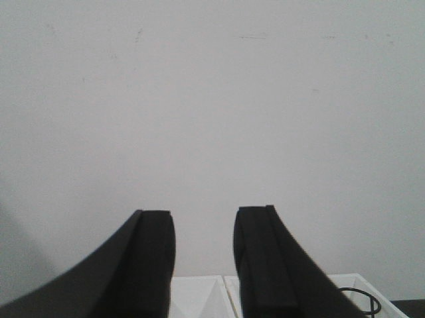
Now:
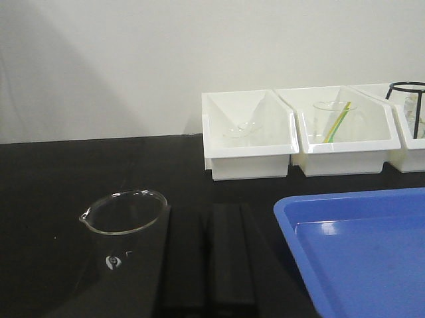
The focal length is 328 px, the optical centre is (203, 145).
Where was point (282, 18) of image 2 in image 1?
[230, 203]
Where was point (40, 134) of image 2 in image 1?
out of view
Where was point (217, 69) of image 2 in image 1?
hidden
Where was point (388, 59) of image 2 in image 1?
[326, 241]
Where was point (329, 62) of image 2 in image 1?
hidden
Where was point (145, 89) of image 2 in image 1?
hidden
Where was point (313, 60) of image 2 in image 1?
hidden
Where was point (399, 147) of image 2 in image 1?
out of view
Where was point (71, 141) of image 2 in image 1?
out of view
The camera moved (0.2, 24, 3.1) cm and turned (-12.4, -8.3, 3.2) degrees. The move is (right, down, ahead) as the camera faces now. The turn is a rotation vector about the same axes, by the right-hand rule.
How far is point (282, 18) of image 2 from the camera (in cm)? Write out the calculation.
Match in image 1: (230, 203)
Lens distortion: small
Without the rotation = (230, 203) rotated by (12.4, 8.3, -3.2) degrees = (279, 129)
Shift in y = 129 - 18 = 111 px
Pixels from centre = 129 - 145 = -16 px
Depth = (focal length * move down - pixels from centre * move ahead) / shift = (328 * 24 - (-16) * 3.1) / 111 = (7872 - (-49.6)) / 111 = 7921.6 / 111 = 71.4 cm
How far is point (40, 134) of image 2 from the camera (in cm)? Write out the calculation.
Match in image 1: out of view, so can't triangulate
Depth by eye ~ 78.7 cm
